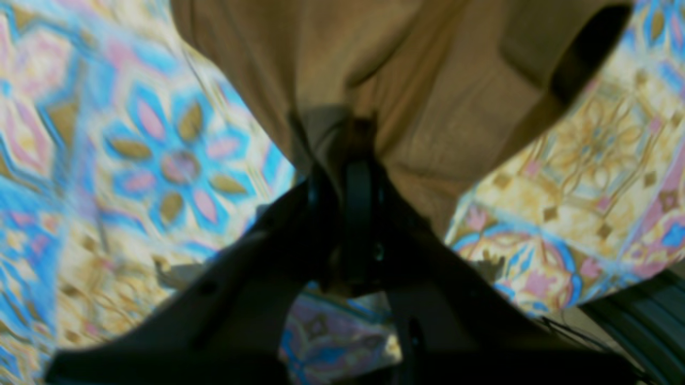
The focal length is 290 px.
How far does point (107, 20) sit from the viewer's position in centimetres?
12.4

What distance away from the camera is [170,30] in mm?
125

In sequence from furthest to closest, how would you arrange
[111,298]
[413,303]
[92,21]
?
[111,298], [92,21], [413,303]

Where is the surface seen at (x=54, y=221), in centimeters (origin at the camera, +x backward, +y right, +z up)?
(-14.8, -15.2, -1.3)

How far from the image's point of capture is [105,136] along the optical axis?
0.14 m

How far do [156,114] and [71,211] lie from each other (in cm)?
7.0

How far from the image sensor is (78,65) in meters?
0.13

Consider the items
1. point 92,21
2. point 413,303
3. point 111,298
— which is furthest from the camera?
point 111,298

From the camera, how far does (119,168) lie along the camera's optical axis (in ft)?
0.46

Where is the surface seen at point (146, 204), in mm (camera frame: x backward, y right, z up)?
(-146, -102, -4)

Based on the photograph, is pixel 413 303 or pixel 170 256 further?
pixel 170 256

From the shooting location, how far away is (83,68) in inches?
5.07

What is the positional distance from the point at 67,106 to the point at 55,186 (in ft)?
0.14

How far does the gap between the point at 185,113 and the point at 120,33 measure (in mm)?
42

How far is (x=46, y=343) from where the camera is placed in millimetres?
170

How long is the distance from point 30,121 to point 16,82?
18mm

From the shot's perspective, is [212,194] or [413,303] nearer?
[413,303]

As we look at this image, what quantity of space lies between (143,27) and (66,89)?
0.05 m

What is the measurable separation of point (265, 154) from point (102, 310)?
5.24 inches

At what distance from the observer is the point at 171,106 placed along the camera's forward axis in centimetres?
13.4

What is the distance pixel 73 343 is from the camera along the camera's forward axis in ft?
0.56

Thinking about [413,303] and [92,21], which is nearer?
[413,303]

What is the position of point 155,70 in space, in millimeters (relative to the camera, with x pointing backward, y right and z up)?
(-130, -86, 56)
